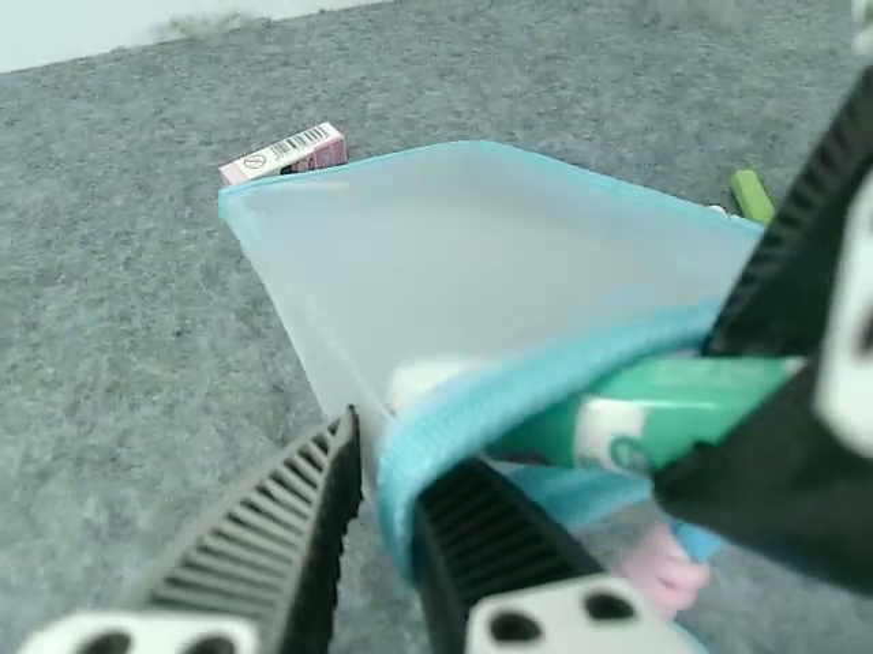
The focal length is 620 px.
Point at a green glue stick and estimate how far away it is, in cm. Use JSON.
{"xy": [641, 418], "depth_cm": 9.6}
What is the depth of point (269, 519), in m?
0.091
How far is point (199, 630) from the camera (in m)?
0.069
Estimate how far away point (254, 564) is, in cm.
8.2
